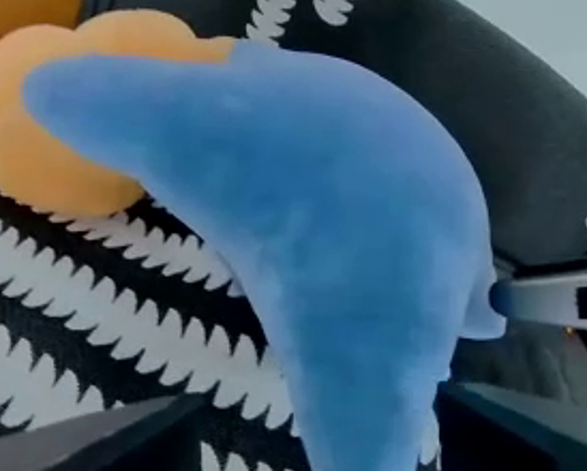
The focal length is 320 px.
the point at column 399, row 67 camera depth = 34 cm
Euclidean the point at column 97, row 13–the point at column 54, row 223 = 31 cm
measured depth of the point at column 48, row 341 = 14 cm
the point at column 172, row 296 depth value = 18 cm
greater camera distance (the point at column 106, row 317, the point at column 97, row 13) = The point at column 97, row 13
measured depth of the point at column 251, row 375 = 16 cm
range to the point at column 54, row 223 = 18 cm
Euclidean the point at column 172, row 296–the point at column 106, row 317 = 4 cm
